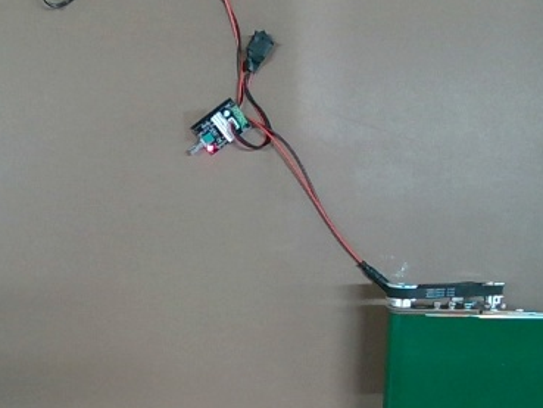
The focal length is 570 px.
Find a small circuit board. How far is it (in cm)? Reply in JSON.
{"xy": [218, 130], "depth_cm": 56.8}
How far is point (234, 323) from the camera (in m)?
0.599
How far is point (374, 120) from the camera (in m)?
0.574
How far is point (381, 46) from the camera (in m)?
0.566
